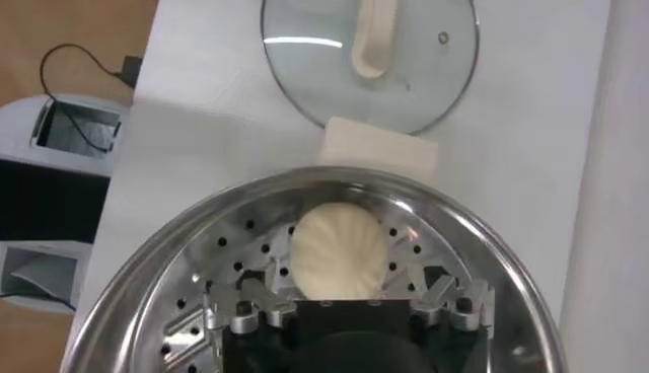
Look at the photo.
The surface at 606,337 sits 0.375 m from the camera.
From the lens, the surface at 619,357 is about 0.360 m away.
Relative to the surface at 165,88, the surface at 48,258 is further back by 0.474 m.
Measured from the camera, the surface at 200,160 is 0.399 m away.
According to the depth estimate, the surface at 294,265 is 0.230 m from the camera.
